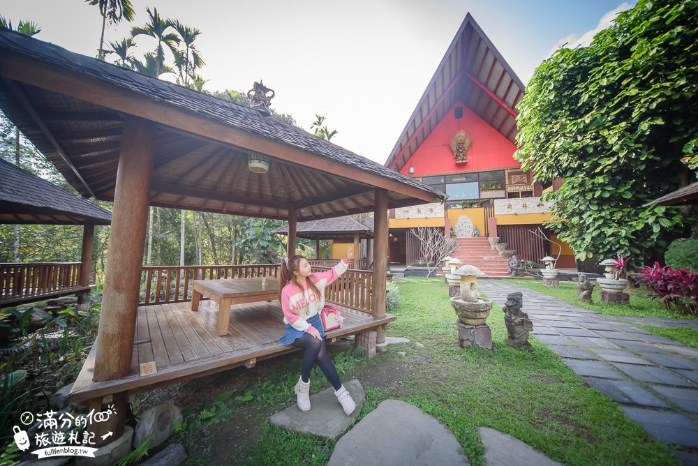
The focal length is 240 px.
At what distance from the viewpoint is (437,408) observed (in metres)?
2.40

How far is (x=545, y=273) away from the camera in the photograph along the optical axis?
32.0 ft

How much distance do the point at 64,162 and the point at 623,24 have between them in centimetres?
1253

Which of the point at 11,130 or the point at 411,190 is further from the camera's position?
the point at 11,130

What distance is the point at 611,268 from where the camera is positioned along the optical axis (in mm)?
6375

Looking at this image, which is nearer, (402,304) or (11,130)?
(402,304)

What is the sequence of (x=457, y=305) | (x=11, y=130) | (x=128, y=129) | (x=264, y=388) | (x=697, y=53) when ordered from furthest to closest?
(x=11, y=130) → (x=697, y=53) → (x=457, y=305) → (x=264, y=388) → (x=128, y=129)

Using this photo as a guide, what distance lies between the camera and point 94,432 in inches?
73.6

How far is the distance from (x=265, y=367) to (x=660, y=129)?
11053 millimetres

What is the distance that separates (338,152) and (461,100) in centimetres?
1745

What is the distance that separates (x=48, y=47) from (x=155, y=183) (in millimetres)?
2681

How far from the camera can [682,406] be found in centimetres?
233

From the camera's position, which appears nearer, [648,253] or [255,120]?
[255,120]

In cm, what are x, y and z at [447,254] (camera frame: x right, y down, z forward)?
(528, 117, 1294)

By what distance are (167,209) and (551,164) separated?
21050 millimetres

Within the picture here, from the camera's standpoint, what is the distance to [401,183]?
360cm

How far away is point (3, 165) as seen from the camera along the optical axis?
5.37 m

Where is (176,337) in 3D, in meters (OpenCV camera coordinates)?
(-2.14, 1.31, 3.01)

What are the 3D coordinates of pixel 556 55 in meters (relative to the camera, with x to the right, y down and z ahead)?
(6.74, -5.76, 7.86)

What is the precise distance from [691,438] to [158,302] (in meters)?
7.03

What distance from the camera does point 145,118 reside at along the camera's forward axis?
1.88 meters

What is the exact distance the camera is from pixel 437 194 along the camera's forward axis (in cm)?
406

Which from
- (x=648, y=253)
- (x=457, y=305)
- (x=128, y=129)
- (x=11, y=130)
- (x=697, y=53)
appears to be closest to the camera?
(x=128, y=129)
